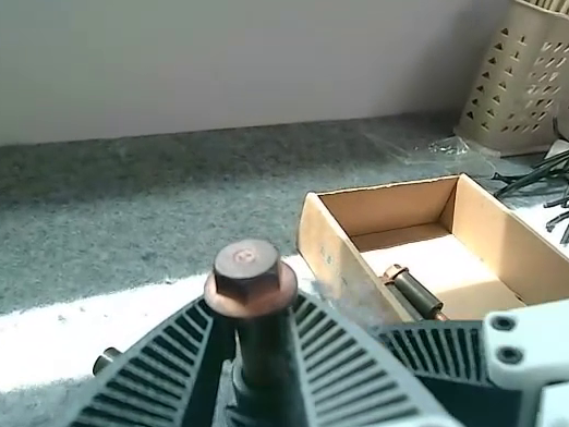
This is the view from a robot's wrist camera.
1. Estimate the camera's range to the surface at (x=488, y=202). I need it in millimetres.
384 mm
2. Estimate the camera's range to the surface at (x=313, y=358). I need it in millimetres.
97 mm
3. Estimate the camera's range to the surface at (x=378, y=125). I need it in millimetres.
547 mm
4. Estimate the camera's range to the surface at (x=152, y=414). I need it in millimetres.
86 mm
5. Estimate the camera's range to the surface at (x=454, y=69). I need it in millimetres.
582 mm
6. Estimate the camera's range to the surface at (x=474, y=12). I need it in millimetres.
538 mm
